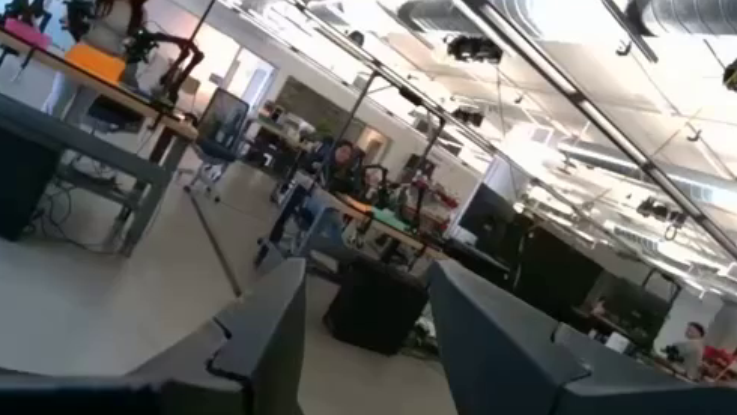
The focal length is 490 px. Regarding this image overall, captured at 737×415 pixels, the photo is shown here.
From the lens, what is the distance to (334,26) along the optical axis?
4.706 metres

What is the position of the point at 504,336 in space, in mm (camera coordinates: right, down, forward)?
(20, 19, 74)

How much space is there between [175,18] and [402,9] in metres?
2.008

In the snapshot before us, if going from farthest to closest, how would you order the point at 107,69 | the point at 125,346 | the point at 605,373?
the point at 107,69 > the point at 125,346 > the point at 605,373

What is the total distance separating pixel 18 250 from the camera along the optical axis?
209.8cm

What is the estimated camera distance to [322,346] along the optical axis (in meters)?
2.810

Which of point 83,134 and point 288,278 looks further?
point 83,134

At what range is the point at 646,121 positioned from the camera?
148.88 inches

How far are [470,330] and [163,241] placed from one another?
10.970 ft

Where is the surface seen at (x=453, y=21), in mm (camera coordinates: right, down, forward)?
(622, -1373, 3625)

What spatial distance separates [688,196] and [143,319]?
13.575ft

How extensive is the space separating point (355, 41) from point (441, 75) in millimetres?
898

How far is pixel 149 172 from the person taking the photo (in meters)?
2.558

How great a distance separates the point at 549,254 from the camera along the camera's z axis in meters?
3.515

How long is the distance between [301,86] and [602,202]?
2.989m

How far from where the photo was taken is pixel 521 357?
0.070 metres

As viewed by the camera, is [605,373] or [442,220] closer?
[605,373]

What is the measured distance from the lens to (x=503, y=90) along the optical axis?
464.7 centimetres

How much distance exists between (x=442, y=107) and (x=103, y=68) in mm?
3100

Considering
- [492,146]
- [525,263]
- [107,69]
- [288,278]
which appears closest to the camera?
[288,278]

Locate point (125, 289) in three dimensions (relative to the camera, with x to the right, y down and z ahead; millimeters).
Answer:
(-1191, 403, 2304)

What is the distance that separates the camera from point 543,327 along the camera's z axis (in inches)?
2.99

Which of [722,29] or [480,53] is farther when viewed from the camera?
[480,53]
